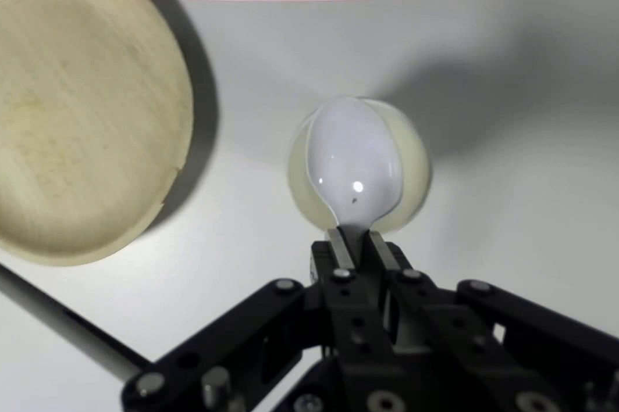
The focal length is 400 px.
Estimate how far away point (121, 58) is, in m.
0.309
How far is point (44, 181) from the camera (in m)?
0.344
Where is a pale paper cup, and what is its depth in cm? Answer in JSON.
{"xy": [416, 165], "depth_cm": 20.7}
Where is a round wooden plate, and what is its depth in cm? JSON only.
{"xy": [49, 116], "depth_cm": 32.9}
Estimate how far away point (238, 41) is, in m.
0.295
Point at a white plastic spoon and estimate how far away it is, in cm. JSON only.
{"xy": [354, 154], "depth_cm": 17.1}
